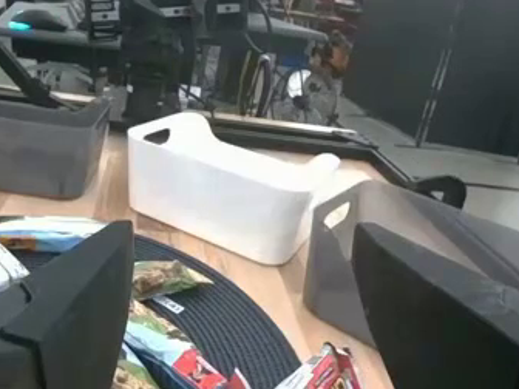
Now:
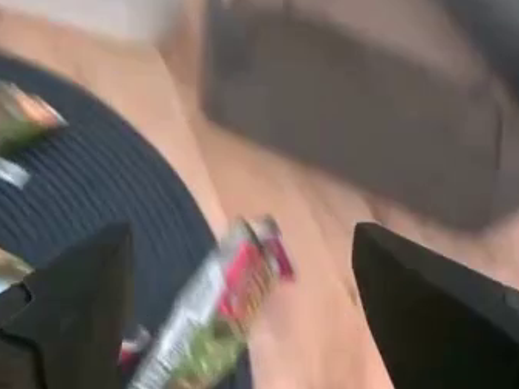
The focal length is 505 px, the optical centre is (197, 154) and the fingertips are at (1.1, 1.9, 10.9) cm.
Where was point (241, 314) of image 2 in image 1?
out of view
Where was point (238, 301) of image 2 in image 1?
[322, 388]
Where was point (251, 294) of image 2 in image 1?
out of view
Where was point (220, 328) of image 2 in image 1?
out of view
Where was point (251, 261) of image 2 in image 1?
[331, 366]
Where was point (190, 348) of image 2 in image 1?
out of view
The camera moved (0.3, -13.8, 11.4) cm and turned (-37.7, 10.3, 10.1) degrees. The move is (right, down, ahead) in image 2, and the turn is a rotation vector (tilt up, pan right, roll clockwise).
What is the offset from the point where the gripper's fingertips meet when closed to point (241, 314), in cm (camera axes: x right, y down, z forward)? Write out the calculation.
In image 1: out of view, so can't triangulate
Depth ≈ 19.5 cm
Right of the camera = (x - centre x) × depth / focal length = (241 - 197) × 19.5 / 505 = 1.7 cm
Down from the camera = (y - centre y) × depth / focal length = (314 - 154) × 19.5 / 505 = 6.2 cm
From the fingertips = (right, down, depth) - fingertips = (1.7, 6.2, 19.5) - (1.1, 1.9, 10.9) = (0.6, 4.3, 8.6) cm
If I closed now, would that point be between the fingertips? no
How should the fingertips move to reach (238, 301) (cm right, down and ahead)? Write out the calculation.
In image 1: (322, 388)
Lens distortion: small
Without the rotation = (322, 388) rotated by (37.7, -10.3, -10.1) degrees = (228, 23)
Shift in y = 23 - 301 = -278 px
Pixels from centre = 23 - 154 = -131 px
Depth = (focal length × move down - pixels from centre × move ahead) / shift = (505 × (-13.8) - (-131) × 11.4) / (-278) = (-6969 - (-1493.4)) / (-278) = -5475.6 / (-278) = 19.7 cm
Right of the camera = (x - centre x) × depth / focal length = (238 - 197) × 19.7 / 505 = 1.6 cm
Down from the camera = (y - centre y) × depth / focal length = (301 - 154) × 19.7 / 505 = 5.7 cm
From the fingertips = (right, down, depth) - fingertips = (1.6, 5.7, 19.7) - (1.1, 1.9, 10.9) = (0.5, 3.8, 8.8) cm
If I closed now, would that point be between the fingertips? no
